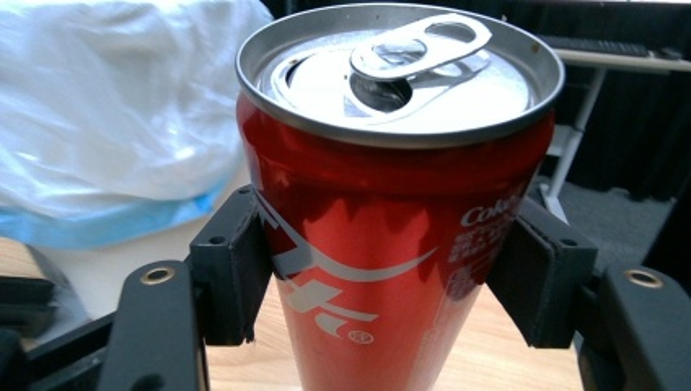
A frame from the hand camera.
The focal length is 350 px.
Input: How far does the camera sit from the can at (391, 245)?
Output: 63 mm
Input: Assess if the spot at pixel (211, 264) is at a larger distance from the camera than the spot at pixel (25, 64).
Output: nope
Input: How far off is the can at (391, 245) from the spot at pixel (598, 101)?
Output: 2157 mm
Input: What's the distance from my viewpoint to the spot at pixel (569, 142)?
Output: 1662 mm
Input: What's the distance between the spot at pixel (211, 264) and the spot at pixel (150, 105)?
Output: 181 mm
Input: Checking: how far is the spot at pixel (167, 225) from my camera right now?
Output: 249 mm
